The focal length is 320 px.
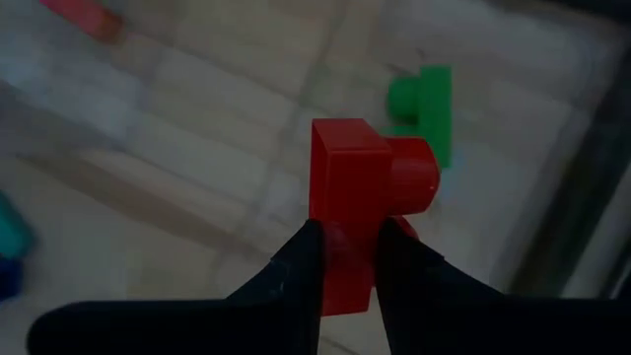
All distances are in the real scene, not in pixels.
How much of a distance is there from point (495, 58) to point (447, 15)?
0.046 meters

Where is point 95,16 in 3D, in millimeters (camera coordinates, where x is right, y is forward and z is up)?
(-175, 248, 128)

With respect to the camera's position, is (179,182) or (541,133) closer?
(541,133)

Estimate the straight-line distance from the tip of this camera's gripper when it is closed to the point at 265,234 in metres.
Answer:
0.151

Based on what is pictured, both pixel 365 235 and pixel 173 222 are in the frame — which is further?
pixel 173 222

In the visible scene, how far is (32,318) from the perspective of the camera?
0.284m

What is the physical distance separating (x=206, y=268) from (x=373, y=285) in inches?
7.58

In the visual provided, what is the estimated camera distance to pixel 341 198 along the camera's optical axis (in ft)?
0.293

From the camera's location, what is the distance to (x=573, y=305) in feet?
0.115

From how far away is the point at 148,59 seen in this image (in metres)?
0.262

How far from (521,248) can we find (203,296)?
24.1 centimetres

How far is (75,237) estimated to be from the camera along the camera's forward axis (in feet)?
0.904

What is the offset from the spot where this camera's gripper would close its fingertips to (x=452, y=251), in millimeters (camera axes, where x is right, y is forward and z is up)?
(85, 119, -34)

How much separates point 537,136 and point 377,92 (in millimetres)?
114

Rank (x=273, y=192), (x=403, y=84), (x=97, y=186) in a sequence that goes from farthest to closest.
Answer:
(x=97, y=186) → (x=273, y=192) → (x=403, y=84)

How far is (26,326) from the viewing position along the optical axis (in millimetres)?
285

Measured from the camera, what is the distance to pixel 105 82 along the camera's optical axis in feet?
0.882

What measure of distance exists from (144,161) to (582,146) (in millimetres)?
326

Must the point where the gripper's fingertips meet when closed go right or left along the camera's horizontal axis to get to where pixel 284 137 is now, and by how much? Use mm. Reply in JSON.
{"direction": "left", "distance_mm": 36}

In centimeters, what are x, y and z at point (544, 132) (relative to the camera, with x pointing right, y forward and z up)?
(15.5, 21.7, 3.2)

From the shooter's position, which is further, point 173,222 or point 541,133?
point 173,222

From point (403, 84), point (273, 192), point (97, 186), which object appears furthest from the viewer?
point (97, 186)

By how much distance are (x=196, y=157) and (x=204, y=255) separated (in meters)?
0.080

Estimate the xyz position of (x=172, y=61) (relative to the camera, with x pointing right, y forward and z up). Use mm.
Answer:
(-119, 259, 96)

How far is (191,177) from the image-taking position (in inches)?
10.16

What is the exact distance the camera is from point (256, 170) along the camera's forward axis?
0.249 meters

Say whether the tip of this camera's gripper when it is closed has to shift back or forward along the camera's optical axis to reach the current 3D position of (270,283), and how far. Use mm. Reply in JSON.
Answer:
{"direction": "back", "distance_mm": 45}
